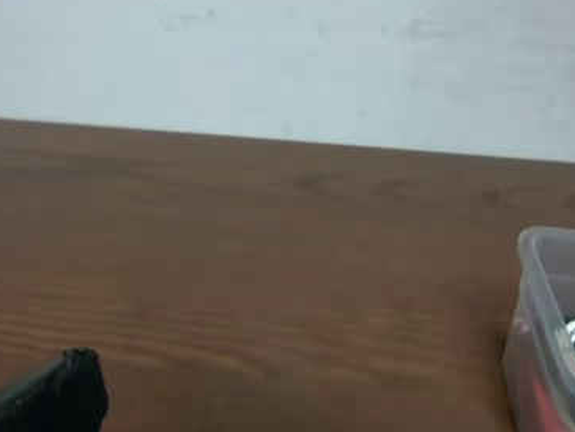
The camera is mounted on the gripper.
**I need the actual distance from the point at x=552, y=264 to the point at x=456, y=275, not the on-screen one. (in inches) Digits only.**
4.5

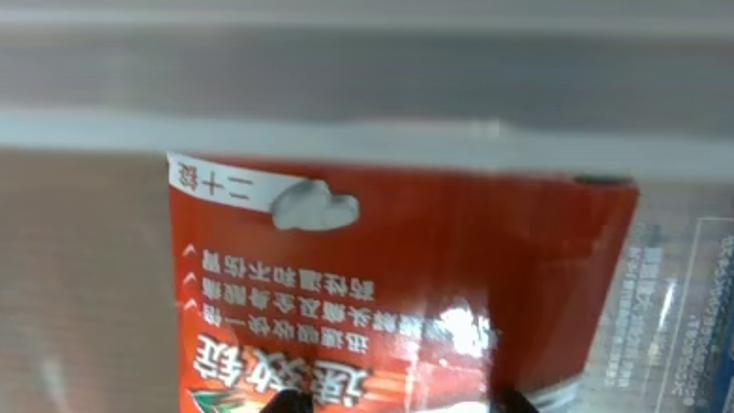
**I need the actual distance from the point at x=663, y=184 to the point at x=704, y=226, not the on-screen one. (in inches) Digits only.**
0.5

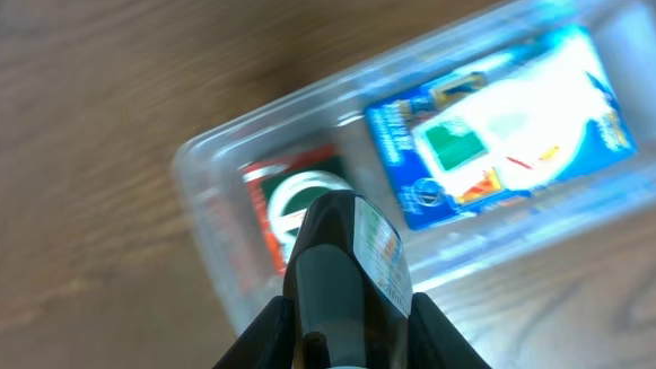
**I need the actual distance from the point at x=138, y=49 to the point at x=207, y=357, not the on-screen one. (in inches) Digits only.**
10.8

